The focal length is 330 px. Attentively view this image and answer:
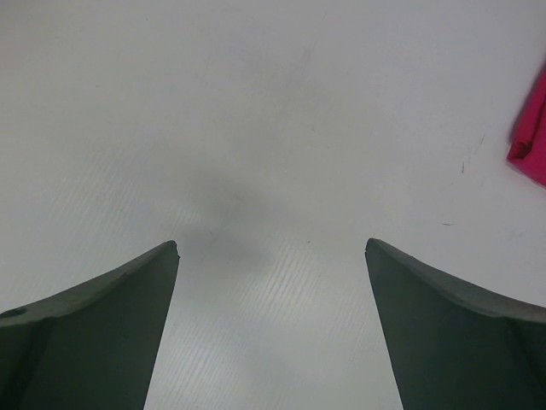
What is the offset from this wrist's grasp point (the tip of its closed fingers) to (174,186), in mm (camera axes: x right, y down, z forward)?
(-94, -40, 170)

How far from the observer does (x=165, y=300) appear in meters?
0.14

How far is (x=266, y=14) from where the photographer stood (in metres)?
0.35

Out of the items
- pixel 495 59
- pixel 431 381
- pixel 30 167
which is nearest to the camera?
pixel 431 381

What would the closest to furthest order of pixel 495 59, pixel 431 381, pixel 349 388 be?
pixel 431 381 → pixel 349 388 → pixel 495 59

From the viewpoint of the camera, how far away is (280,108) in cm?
34.3

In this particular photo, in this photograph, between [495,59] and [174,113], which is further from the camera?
[495,59]

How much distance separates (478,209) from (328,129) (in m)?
0.20

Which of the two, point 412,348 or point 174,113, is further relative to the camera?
point 174,113

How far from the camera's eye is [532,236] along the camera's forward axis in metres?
0.39

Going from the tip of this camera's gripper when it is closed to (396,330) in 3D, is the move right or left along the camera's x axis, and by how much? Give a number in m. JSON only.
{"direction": "right", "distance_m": 0.044}

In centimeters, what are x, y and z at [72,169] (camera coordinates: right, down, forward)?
(-18.6, -3.7, 30.5)

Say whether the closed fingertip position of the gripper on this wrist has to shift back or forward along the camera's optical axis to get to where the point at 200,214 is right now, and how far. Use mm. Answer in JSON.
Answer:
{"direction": "forward", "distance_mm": 173}

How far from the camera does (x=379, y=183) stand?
1.170ft

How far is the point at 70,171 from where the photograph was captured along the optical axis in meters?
0.30

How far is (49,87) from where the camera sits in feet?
1.00

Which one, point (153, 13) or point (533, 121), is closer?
point (153, 13)

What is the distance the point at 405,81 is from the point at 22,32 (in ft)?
1.26

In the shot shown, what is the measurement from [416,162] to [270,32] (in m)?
0.21

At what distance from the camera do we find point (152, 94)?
322 mm

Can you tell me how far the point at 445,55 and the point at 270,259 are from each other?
308 mm

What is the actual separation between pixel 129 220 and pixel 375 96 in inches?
11.23

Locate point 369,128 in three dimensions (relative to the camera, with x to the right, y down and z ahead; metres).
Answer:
(0.104, -0.087, 0.359)

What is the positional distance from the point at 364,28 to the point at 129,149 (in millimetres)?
282

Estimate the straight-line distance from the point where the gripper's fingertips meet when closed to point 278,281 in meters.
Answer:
0.19

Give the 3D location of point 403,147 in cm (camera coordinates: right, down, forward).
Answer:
(14.3, -6.8, 36.5)

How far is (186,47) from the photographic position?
330 millimetres
